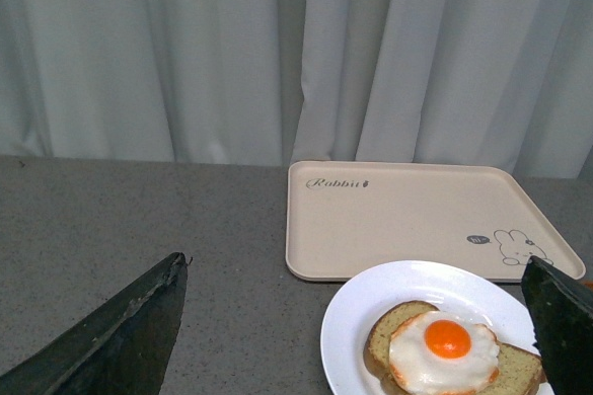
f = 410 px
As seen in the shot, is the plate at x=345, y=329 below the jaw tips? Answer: Yes
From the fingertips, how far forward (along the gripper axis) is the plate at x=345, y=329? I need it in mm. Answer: Around 193 millimeters
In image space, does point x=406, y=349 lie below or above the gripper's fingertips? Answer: Below
